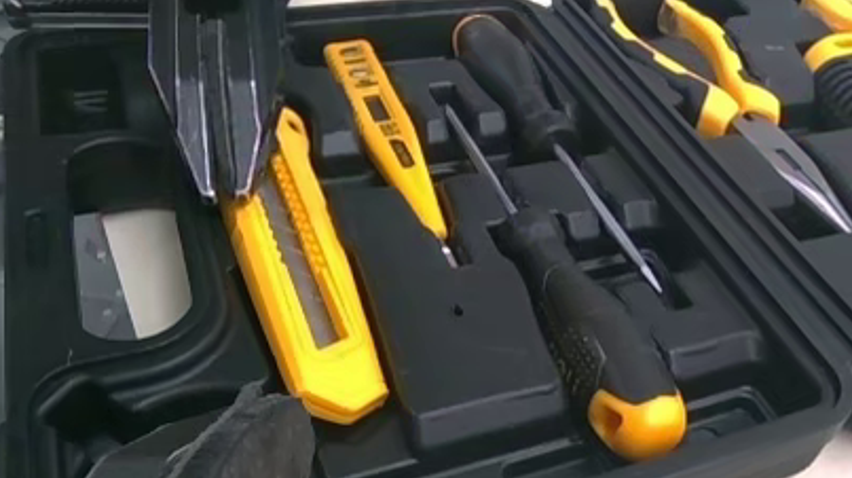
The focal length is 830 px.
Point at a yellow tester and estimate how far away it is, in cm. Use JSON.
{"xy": [286, 246], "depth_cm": 22.4}
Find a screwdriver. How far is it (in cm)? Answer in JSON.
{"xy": [616, 373], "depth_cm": 20.2}
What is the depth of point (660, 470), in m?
0.18
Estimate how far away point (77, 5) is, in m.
0.27
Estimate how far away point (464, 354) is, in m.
0.21
